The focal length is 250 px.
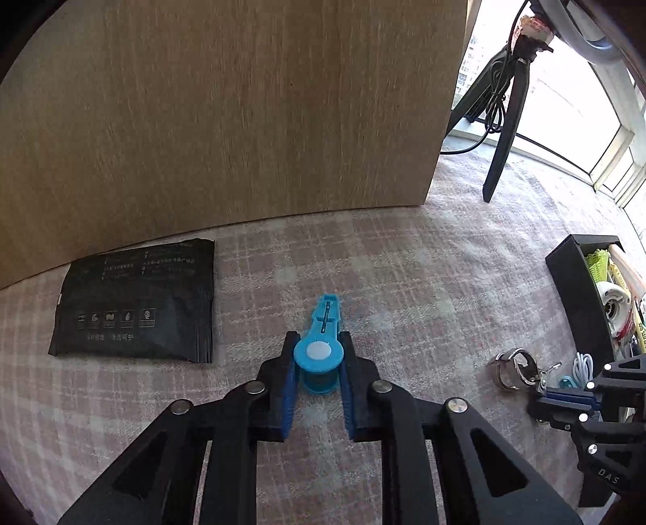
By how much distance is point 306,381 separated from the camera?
0.109m

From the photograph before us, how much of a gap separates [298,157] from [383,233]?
80 millimetres

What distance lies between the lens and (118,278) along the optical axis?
0.414 ft

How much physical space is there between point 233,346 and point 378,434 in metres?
0.089

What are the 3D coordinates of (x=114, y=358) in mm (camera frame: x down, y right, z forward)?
(54, -129, 110)

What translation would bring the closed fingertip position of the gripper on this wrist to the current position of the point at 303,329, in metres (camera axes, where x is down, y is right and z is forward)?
(-0.004, -0.009, 0.004)

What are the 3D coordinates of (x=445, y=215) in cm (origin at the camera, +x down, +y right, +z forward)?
(-4.9, 10.9, 19.1)

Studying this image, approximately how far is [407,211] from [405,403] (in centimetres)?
15.6

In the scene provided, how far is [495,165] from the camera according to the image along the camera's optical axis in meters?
0.186

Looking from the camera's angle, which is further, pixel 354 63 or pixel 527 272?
pixel 527 272

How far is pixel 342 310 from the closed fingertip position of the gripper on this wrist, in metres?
0.022

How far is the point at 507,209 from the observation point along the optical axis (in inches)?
8.34

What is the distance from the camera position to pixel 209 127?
0.107 metres

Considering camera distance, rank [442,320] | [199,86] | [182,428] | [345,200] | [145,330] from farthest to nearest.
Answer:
[345,200] → [442,320] → [145,330] → [199,86] → [182,428]

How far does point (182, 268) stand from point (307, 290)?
0.078 meters

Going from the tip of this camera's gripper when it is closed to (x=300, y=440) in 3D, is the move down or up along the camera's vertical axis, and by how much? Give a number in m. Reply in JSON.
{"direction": "down", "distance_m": 0.050}

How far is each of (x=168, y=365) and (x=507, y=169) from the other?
1.448ft

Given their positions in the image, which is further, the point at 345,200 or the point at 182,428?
the point at 345,200

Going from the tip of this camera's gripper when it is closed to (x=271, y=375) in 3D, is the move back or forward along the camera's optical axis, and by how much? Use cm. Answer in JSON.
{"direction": "back", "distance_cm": 4.1}

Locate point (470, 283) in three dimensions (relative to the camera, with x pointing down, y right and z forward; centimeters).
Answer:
(0.8, 11.1, 15.9)

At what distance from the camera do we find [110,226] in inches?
5.02

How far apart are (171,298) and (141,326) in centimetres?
2.7

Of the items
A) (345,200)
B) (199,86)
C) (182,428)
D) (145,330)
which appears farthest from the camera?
(345,200)

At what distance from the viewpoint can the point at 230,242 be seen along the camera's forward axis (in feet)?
0.515

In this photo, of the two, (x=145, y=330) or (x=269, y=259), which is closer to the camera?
(x=145, y=330)

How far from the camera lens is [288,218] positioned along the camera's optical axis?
0.171 m

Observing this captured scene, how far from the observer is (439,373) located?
12.7 centimetres
